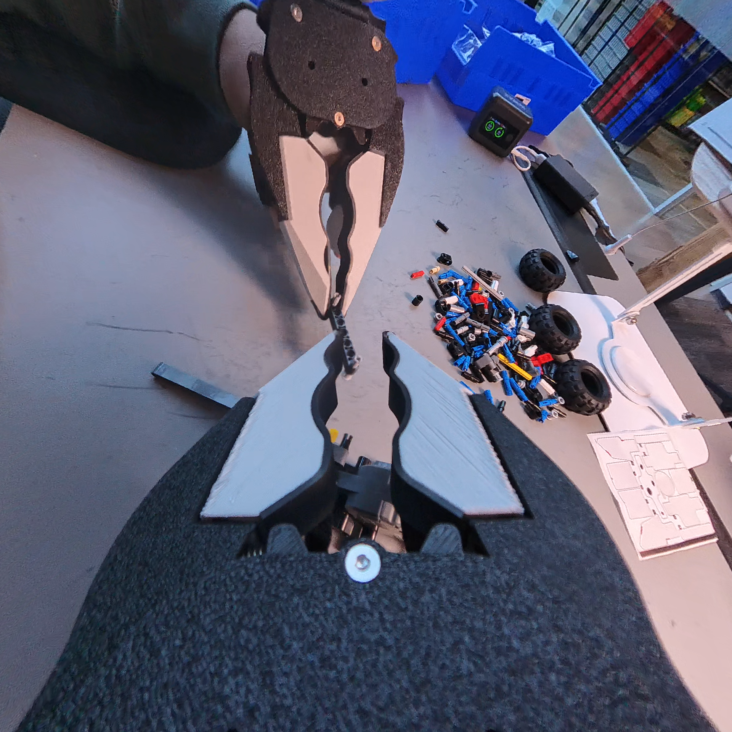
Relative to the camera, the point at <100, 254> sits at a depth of 20 centimetres.
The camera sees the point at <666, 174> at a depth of 386 centimetres.
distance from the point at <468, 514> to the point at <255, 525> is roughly 4 centimetres
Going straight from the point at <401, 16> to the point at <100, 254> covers 45 centimetres.
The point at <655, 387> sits 37 centimetres from the camera.
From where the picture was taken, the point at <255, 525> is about 6 centimetres away.
